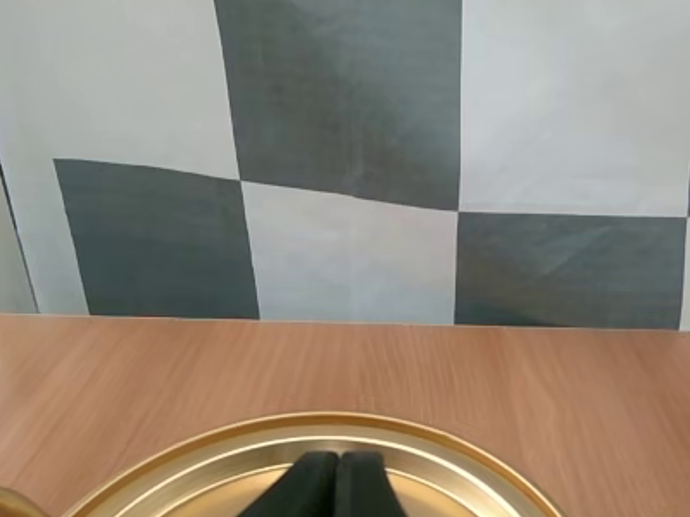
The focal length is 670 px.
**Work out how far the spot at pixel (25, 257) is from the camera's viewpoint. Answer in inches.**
It's roughly 22.5 in from the lens.

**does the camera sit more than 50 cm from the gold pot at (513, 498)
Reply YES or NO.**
NO.

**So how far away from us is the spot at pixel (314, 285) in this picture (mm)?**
Somewhere near 496 mm.

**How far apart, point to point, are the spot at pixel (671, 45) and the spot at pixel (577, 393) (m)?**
The distance is about 0.224 m.

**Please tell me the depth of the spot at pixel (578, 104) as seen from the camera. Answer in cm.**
Close to 42.2 cm.

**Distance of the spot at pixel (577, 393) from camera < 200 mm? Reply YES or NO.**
NO.

